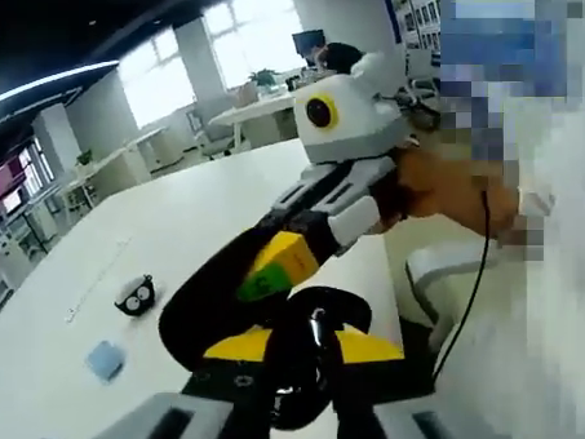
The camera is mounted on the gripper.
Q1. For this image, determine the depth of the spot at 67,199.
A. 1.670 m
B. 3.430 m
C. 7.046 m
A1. B

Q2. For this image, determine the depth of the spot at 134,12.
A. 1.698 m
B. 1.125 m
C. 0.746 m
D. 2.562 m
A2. D

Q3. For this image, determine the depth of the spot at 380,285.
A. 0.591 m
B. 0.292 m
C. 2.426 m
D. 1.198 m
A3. B

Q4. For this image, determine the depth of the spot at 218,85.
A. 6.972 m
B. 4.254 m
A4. B

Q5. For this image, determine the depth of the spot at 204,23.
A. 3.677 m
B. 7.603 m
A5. A

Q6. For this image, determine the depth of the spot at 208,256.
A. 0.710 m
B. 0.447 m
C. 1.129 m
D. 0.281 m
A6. B

